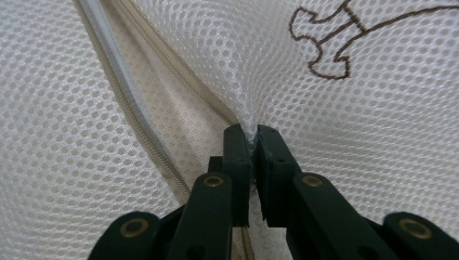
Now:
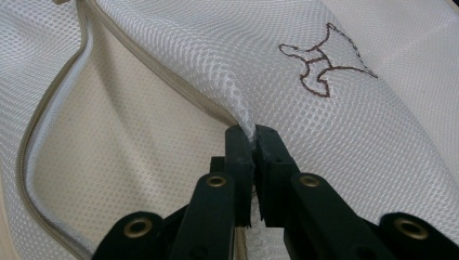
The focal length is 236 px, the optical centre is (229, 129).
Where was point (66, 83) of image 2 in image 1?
out of view
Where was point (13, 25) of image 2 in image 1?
out of view
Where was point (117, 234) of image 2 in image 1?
on the gripper
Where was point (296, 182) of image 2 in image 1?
on the gripper
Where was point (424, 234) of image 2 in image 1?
on the gripper
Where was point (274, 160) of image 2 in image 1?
on the gripper
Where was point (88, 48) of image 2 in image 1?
out of view
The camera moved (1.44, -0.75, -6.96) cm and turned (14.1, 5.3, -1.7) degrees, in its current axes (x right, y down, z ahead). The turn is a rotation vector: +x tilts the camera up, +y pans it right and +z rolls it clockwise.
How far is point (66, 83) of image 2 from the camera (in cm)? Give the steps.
Same point in image 1: out of view, so can't triangulate
Depth ≈ 18.0 cm
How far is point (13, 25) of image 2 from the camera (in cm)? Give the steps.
Same point in image 1: out of view, so can't triangulate
Depth ≈ 19.0 cm
